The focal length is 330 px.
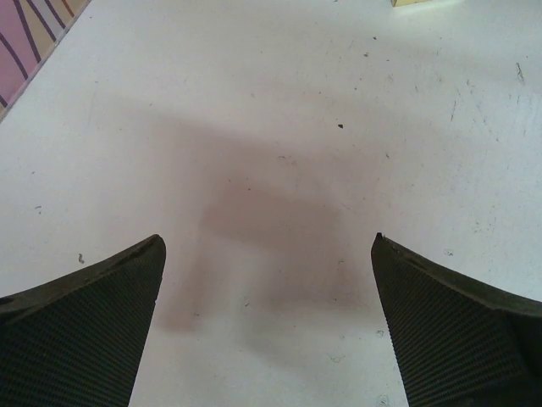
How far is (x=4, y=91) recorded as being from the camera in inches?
8.44

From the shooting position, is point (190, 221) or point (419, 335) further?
point (190, 221)

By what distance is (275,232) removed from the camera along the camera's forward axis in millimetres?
188

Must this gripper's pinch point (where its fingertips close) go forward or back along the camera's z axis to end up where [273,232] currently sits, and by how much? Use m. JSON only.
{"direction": "forward", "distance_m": 0.038}

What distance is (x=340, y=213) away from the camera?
0.625 ft

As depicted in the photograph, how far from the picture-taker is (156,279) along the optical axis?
140 mm

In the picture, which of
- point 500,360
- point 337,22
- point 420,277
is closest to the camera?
point 500,360

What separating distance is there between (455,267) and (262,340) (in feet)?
0.36

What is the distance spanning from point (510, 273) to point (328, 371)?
11.1 centimetres

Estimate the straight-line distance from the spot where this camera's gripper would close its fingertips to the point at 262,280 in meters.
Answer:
0.04

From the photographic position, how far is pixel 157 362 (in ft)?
0.55

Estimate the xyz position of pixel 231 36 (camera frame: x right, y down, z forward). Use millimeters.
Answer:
(-28, -117, 233)

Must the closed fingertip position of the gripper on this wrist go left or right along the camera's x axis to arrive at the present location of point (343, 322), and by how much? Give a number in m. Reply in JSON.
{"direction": "right", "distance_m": 0.039}

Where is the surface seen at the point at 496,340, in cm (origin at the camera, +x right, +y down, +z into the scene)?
(4.7, 2.9, 6.9)

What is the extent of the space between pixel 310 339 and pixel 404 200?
0.09m

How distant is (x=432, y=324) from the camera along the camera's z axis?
95mm

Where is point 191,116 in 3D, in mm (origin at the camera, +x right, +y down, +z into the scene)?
(-51, -56, 213)

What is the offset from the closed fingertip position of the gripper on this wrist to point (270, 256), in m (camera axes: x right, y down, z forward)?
(0.001, 0.011, 0.034)

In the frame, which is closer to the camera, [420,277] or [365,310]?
[420,277]

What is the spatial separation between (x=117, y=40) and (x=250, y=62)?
98 millimetres

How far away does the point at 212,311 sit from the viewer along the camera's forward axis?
17.5cm

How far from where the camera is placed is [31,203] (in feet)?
0.65

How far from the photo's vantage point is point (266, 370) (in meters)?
0.17

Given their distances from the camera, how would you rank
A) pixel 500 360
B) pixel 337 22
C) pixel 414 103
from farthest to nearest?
1. pixel 337 22
2. pixel 414 103
3. pixel 500 360

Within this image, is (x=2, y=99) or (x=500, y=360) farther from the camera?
(x=2, y=99)

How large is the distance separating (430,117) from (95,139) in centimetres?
21.3

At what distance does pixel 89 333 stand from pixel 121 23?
0.23 meters
